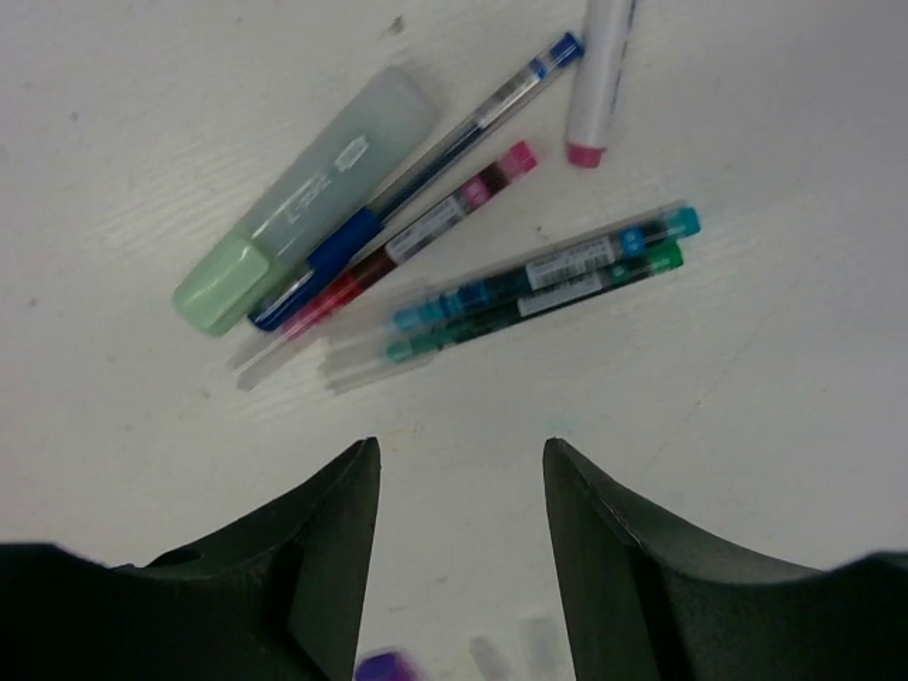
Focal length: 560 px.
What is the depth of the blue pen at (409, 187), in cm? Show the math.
Physical span ≈ 14.5 cm
Edge pixels: (257, 325), (575, 38)
Span in the image = √((575 - 257)² + (325 - 38)²) = 428 px
Depth = focal length × physical span / span in the image = 560 × 14.5 / 428 = 19.0 cm
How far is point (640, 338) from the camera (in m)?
0.212
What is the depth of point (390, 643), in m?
0.292
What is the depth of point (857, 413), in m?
0.221
